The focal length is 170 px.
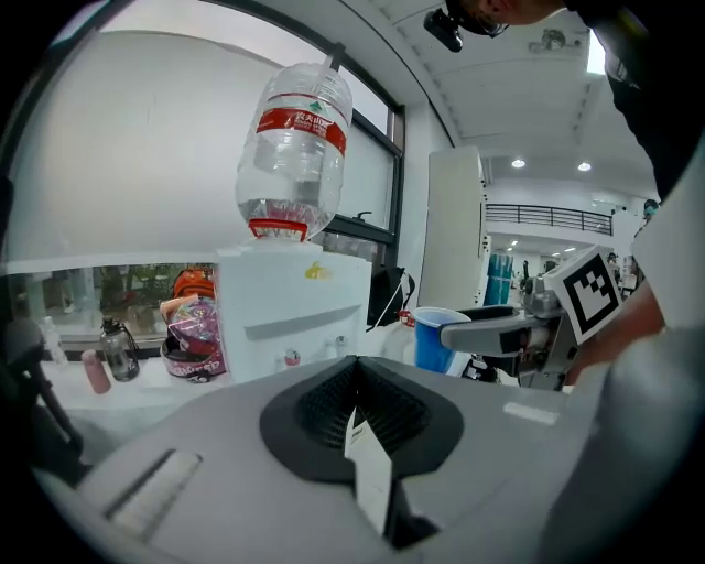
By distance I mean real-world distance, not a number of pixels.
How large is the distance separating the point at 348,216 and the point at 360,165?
0.41 m

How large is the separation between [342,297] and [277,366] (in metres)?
0.18

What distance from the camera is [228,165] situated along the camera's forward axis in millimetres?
545

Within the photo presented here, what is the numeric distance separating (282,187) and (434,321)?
316 mm

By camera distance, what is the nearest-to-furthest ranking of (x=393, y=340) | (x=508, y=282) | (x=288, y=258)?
1. (x=288, y=258)
2. (x=393, y=340)
3. (x=508, y=282)

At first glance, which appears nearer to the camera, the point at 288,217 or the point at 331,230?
the point at 288,217

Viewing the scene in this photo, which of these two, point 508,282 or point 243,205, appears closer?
point 243,205

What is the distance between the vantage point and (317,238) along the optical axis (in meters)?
1.03

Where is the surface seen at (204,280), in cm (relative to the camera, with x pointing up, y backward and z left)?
(-0.1, -49.8, 56.2)

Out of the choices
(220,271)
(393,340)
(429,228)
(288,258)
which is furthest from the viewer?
(429,228)

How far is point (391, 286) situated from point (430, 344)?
85.4 cm

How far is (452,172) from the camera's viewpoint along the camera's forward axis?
3.481 ft

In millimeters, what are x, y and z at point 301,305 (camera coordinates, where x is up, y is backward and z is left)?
(-40, -250, 83)

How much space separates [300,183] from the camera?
10.42 inches

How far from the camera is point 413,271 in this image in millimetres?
1285

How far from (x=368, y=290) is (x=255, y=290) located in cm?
23.9

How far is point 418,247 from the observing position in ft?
4.16

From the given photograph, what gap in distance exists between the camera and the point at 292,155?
0.24 metres

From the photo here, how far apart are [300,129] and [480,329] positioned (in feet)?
1.30

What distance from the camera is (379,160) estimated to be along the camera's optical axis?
1.20m

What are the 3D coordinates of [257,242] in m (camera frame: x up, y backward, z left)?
(0.067, -0.269, 0.174)

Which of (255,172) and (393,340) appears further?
(393,340)

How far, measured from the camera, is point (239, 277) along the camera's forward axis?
18.1 cm
